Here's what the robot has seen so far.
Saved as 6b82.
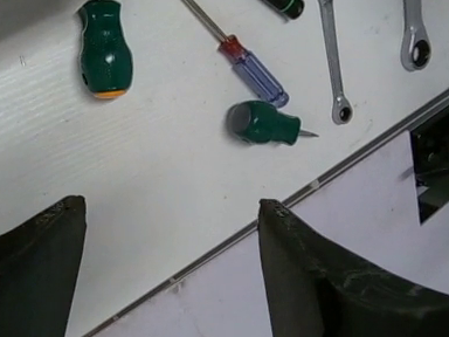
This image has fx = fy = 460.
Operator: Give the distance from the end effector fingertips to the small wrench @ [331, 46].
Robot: Around 31.1 centimeters, I'd say.
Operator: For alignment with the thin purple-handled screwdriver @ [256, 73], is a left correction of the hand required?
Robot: No.
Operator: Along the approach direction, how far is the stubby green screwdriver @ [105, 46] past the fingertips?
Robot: About 15.3 centimeters.
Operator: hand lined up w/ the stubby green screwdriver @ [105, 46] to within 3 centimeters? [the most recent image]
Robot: No.
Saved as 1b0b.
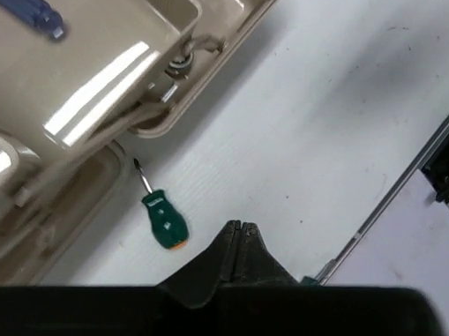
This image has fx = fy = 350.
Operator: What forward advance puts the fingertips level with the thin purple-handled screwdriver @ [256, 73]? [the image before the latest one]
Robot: About 20.1 centimeters, forward only.
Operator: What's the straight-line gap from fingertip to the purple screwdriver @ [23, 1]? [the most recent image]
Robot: That's about 18.8 centimeters.
